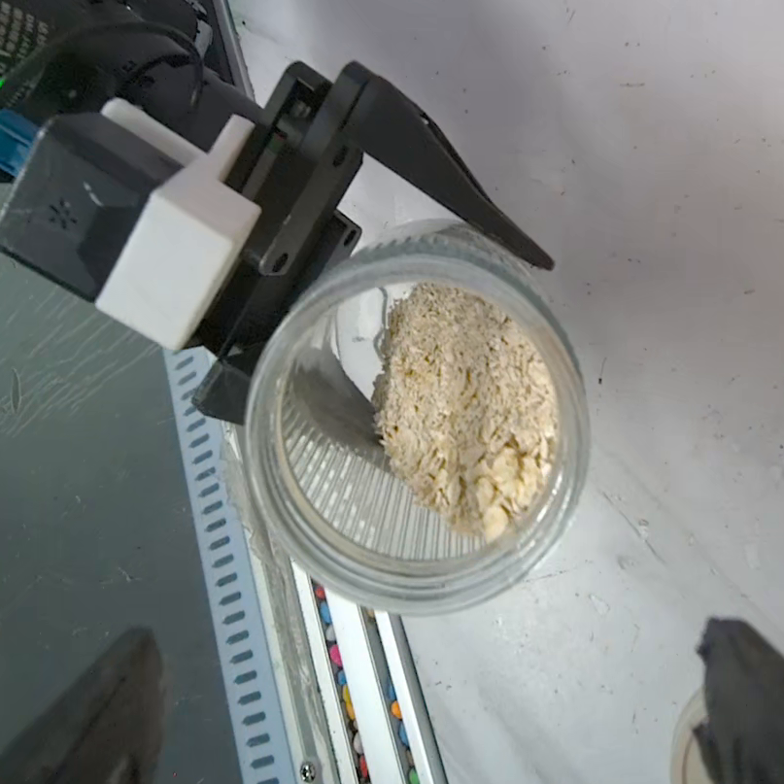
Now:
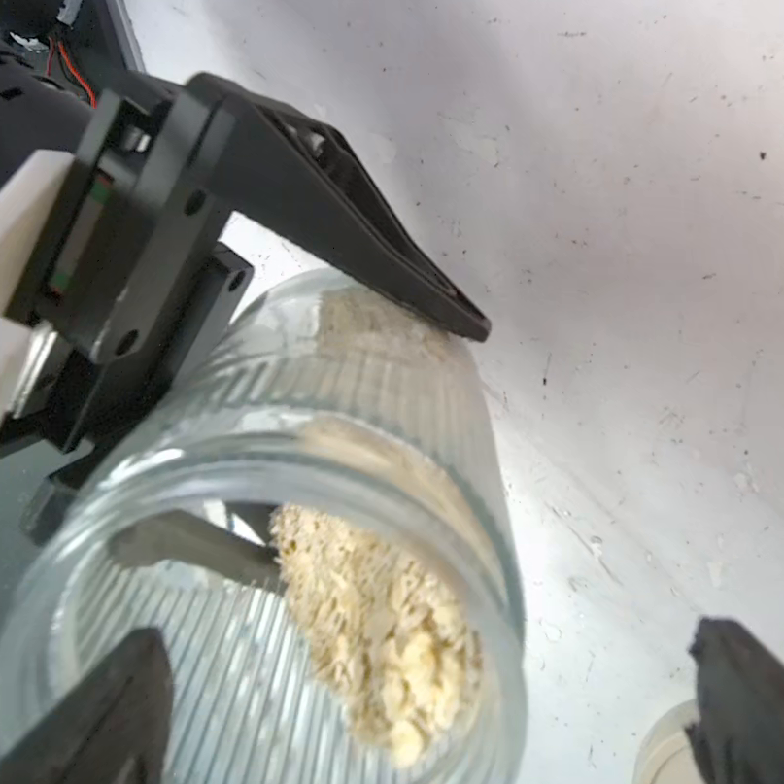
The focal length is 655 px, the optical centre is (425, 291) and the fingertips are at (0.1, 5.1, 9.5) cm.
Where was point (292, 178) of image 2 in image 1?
[416, 135]
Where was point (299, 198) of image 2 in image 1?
[419, 150]
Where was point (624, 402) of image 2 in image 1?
[671, 400]
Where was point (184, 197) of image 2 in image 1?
[334, 151]
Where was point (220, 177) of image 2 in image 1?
[365, 132]
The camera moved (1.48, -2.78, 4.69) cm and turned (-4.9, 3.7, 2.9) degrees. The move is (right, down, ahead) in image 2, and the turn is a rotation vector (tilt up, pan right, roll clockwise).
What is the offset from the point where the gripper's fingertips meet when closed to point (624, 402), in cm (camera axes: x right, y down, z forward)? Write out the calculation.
In image 1: (671, 400)
Lens distortion: small
Corrected for the turn = (671, 400) rotated by (4.9, -3.7, -2.9) degrees = (625, 330)
Disparity in y = 330 − 402 = -72 px
Pixels from centre = 330 − 291 = 39 px
Depth = (focal length × move down − pixels from centre × move ahead) / disparity = (655 × (-2.78) − 39 × 4.69) / (-72) = (-1820.9 − 182.91) / (-72) = -2003.81 / (-72) = 27.8 cm
Right of the camera ≈ 8.5 cm
Down from the camera ≈ 4.4 cm
From the fingertips = (right, down, depth) − fingertips = (8.5, 4.4, 27.8) − (0.1, 5.1, 9.5) = (8.4, -0.7, 18.3) cm
Would closing now pinch that exact spot? no
